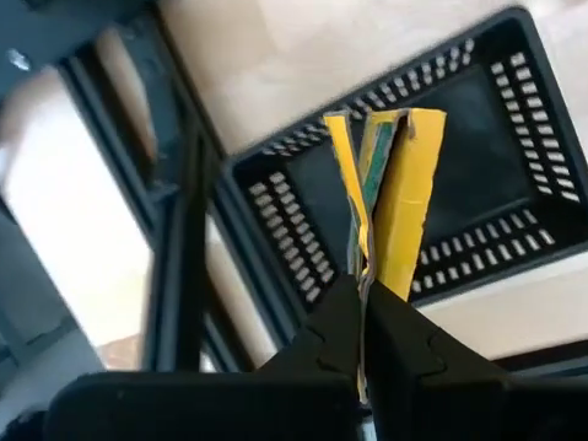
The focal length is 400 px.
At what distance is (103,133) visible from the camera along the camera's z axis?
0.287 metres

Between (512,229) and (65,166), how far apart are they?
31.9cm

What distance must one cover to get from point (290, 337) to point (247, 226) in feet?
0.311

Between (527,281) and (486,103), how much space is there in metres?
0.126

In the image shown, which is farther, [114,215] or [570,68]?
[114,215]

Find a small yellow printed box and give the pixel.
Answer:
(384, 183)

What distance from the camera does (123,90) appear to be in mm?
285

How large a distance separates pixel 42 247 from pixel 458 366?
0.378 m

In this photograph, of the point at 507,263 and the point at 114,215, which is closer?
the point at 507,263

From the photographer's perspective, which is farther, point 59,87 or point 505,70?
point 59,87

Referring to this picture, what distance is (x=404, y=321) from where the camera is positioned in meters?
0.077

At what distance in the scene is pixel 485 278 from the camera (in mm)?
223

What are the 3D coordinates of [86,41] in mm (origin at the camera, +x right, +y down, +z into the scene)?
(-124, -108, 245)

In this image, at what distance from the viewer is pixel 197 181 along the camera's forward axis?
0.242m

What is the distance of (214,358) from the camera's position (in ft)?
1.098

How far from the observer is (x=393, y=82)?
0.669ft

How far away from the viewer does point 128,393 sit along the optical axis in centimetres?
3.6

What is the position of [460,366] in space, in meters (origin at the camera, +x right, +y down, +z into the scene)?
(0.026, 0.022, 0.059)

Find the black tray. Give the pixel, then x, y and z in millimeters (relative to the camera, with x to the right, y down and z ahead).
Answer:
(511, 249), at (127, 17, 224)
